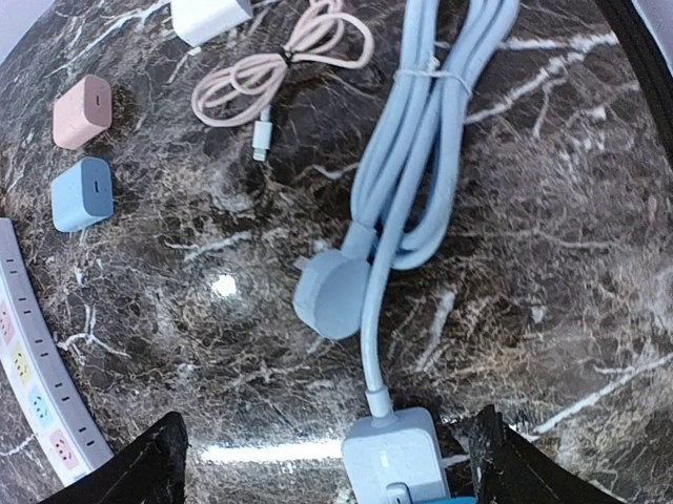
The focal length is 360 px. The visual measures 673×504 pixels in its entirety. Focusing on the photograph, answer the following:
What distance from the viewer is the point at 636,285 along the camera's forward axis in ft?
0.438

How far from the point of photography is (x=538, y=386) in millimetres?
150

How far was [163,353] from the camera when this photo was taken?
0.689 feet

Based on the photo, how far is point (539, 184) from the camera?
14.7 cm

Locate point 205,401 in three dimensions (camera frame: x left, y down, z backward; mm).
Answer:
(75, 92, -202)

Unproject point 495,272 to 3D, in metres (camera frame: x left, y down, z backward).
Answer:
(-0.079, 0.009, -0.155)

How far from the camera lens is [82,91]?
193 mm

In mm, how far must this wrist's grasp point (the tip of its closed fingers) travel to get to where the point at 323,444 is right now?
104

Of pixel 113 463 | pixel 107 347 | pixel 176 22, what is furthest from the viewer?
pixel 107 347

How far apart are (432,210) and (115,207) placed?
205mm

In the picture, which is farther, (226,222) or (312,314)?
(226,222)

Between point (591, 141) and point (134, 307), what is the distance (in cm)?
28.5

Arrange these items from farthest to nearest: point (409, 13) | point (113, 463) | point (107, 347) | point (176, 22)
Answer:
point (107, 347) → point (176, 22) → point (409, 13) → point (113, 463)

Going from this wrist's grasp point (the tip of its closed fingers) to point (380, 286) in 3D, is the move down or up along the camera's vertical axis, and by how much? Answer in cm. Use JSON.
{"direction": "up", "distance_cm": 3.8}

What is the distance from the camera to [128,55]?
0.704 feet

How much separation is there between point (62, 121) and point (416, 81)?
0.238m

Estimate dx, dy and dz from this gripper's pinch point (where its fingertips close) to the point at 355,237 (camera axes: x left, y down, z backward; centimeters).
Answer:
(-1.1, -5.8, -5.4)

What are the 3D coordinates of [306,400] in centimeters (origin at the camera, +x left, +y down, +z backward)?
(1.1, 8.0, -18.4)

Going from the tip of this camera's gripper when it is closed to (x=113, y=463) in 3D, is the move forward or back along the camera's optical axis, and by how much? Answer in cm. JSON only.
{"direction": "back", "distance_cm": 3.2}

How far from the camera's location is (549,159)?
145 millimetres

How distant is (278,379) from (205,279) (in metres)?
0.070

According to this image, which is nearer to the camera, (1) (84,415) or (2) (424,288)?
(2) (424,288)

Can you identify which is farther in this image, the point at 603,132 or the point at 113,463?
the point at 603,132

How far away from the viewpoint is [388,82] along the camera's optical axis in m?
0.166

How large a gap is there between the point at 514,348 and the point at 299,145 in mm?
148

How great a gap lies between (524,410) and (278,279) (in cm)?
14.5

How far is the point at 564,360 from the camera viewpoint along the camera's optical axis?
0.478ft
